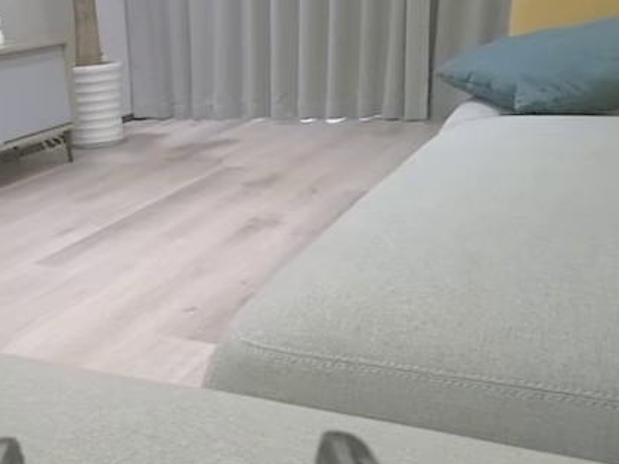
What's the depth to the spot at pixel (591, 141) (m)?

1.30 metres

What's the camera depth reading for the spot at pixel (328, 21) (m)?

3.90 metres

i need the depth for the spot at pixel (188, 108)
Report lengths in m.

4.23 metres

